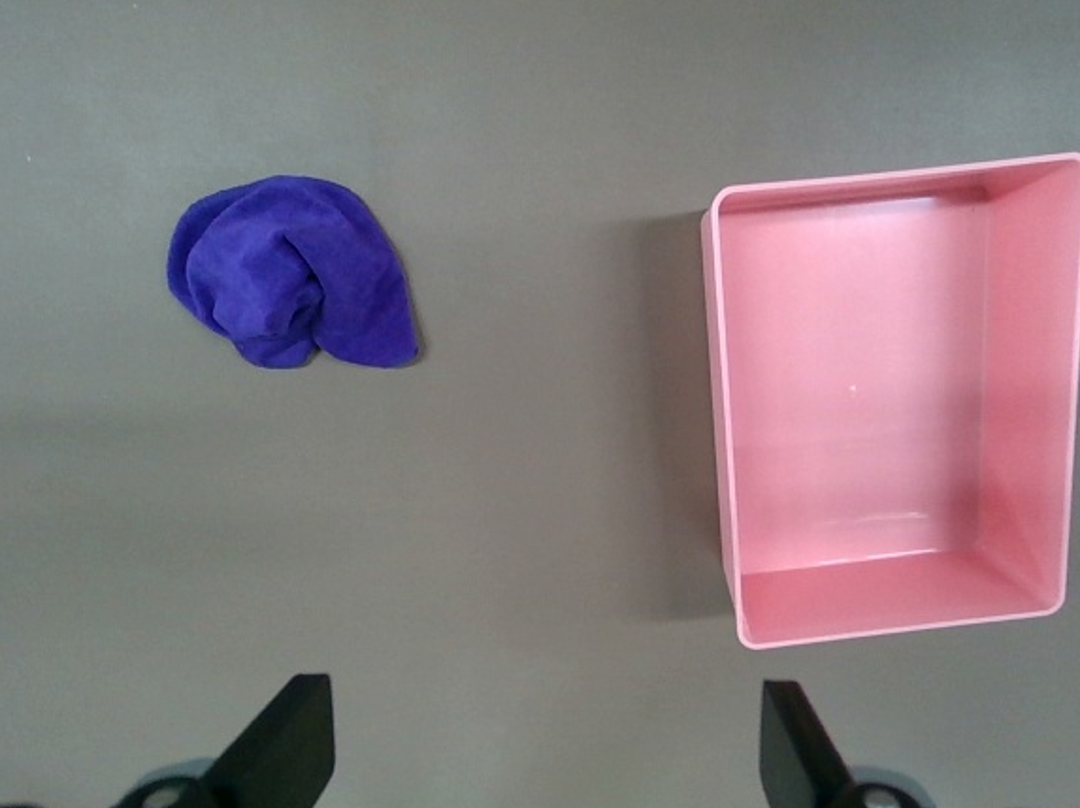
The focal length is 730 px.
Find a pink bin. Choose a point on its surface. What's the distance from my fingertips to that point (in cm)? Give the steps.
Where the fingertips would meet: at (554, 694), depth ≈ 16.4 cm
Pink bin: at (896, 313), depth ≈ 56.7 cm
Forward = object depth - fingertip depth = 56.7 - 16.4 = 40.3 cm
Right of the fingertips ≈ 24.0 cm
Down from the fingertips ≈ -14.9 cm
Distance = √(forward² + right² + down²) = √(40.3² + 24.0² + (-14.9)²) = 49.2 cm
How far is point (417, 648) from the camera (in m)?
0.628
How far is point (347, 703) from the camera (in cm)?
63.9
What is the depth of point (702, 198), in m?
0.542
